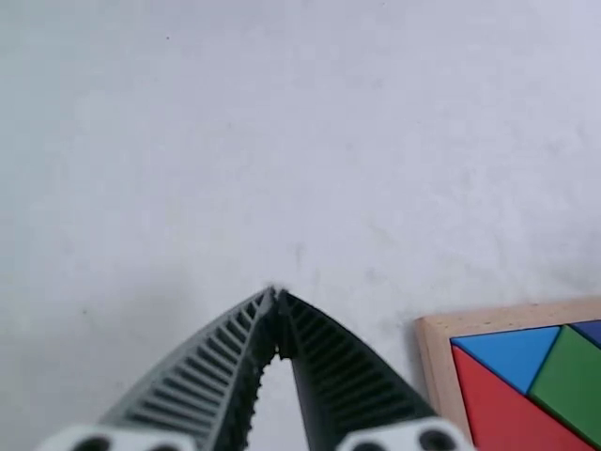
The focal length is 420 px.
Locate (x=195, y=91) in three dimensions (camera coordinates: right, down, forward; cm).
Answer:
(-5.3, -6.9, 21.7)

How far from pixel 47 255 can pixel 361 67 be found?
0.583 feet

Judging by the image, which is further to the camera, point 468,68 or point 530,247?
point 468,68

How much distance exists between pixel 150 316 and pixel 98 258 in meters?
0.04

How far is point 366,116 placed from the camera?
0.22 m

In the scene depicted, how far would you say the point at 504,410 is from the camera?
0.16m

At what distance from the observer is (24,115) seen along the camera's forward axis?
205 mm

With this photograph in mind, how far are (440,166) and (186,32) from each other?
0.15m

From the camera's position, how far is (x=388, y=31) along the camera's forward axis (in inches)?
9.49

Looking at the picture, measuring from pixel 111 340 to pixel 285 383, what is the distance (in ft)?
0.23

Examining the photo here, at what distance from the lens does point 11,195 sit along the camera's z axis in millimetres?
189

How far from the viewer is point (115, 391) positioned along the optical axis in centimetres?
16.1

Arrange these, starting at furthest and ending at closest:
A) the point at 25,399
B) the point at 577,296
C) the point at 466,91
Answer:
the point at 466,91 → the point at 577,296 → the point at 25,399

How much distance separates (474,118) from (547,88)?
0.05m

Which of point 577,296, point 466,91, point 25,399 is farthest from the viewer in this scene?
point 466,91

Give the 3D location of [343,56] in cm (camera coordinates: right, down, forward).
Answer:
(2.3, -9.3, 23.2)

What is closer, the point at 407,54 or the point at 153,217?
the point at 153,217

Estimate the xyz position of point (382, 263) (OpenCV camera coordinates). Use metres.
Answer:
(0.036, 0.016, 0.188)

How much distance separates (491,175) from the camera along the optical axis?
0.21 m

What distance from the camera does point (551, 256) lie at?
0.19 m

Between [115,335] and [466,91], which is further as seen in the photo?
[466,91]

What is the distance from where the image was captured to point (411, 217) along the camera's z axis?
0.648 feet

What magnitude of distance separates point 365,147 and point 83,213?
0.13 m
